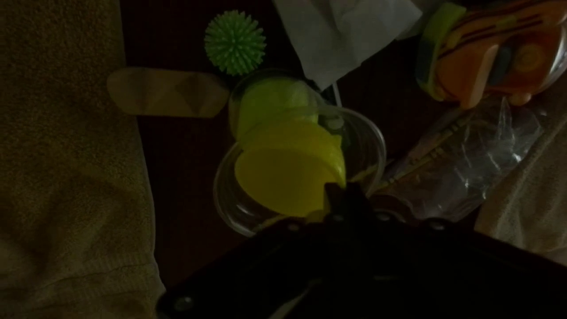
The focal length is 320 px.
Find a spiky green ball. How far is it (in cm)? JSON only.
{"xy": [234, 43], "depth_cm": 21.0}
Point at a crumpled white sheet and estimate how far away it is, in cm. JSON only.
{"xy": [345, 38], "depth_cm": 21.5}
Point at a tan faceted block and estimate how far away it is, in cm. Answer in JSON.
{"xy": [168, 92], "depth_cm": 21.8}
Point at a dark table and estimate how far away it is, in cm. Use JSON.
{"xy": [186, 190], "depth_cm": 29.5}
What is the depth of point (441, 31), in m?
0.228
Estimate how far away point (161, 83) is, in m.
0.215
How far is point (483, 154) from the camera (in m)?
0.315
